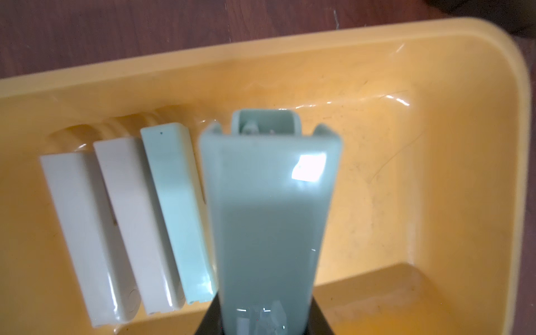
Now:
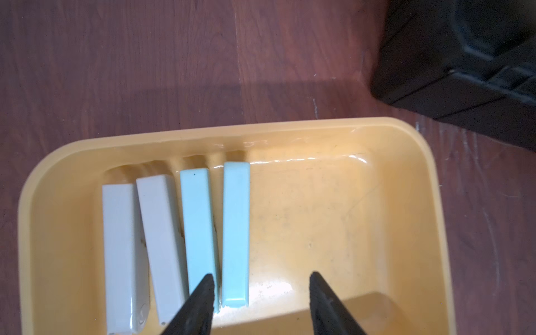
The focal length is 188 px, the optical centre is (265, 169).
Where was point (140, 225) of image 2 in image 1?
[107, 203]
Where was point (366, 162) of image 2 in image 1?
[406, 104]
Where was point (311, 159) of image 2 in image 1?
[330, 104]
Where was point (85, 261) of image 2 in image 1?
[48, 250]
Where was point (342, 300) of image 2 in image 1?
[363, 273]
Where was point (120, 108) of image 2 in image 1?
[53, 42]
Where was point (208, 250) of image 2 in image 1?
[197, 231]
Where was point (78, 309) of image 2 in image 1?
[49, 303]
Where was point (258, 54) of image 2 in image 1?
out of view
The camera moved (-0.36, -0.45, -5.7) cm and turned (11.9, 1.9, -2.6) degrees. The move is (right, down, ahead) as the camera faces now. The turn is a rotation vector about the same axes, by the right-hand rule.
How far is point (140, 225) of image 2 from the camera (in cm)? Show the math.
Match in image 1: (107, 203)
Lens distortion: small
Corrected for the turn = (107, 203) rotated by (-11.9, -1.9, 2.6) degrees = (84, 239)
Disparity in x = 84 − 140 = -56 px
Pixels from centre = 84 − 265 = -181 px
Depth = (focal length × move right − pixels from centre × move ahead) ÷ disparity = (188 × (-0.36) − (-181) × (-5.7)) ÷ (-56) = (-67.68 − 1031.7) ÷ (-56) = -1099.38 ÷ (-56) = 19.6 cm
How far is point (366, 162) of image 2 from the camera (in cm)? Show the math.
Match in image 1: (406, 104)
Lens distortion: small
Corrected for the turn = (406, 104) rotated by (-11.9, -1.9, 2.6) degrees = (392, 152)
Disparity in x = 392 − 366 = 26 px
Pixels from centre = 392 − 265 = 127 px
Depth = (focal length × move right − pixels from centre × move ahead) ÷ disparity = (188 × (-0.36) − 127 × (-5.7)) ÷ 26 = (-67.68 − (-723.9)) ÷ 26 = 656.22 ÷ 26 = 25.2 cm
